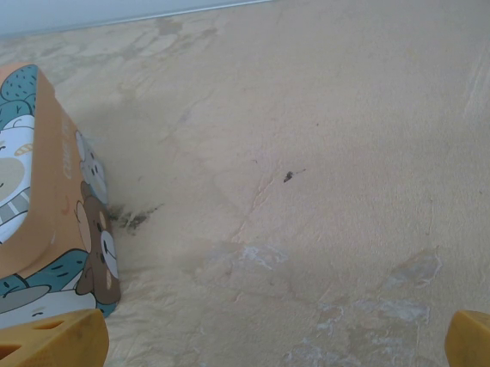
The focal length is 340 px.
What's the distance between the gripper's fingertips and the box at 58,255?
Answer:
approximately 9.1cm
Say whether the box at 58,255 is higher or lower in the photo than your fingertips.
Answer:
higher
